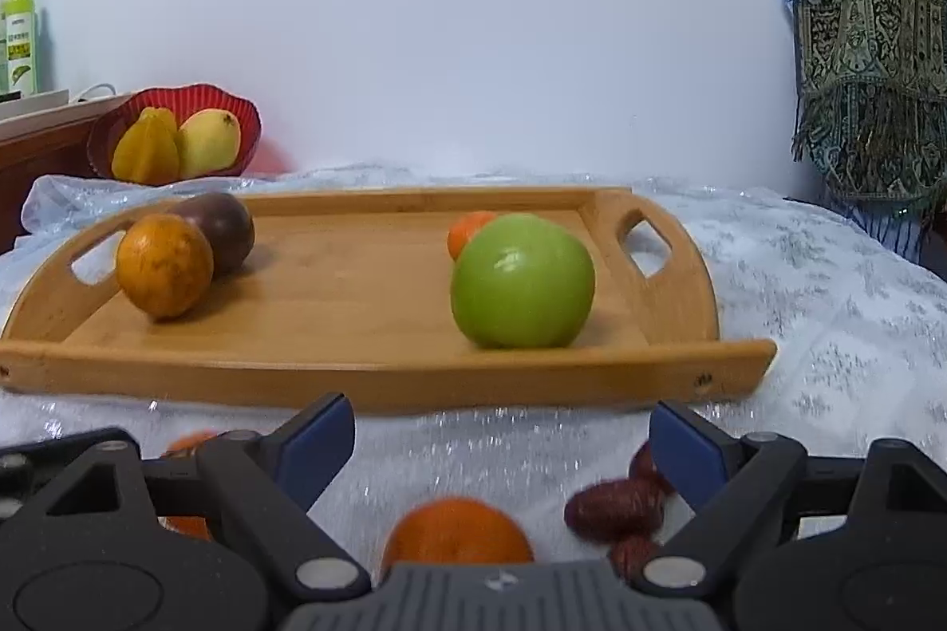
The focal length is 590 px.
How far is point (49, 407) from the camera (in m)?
0.208
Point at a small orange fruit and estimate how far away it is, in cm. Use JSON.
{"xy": [162, 257], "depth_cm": 25.9}
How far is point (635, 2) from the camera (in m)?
0.711
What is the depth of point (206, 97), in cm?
70.3
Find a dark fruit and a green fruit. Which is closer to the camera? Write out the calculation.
Dark fruit: at (224, 221), depth ~ 32.0 cm
Green fruit: at (521, 289), depth ~ 22.3 cm
Compare the depths: 22.3 < 32.0
Closer: green fruit
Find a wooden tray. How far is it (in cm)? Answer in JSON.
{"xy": [340, 296], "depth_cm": 31.2}
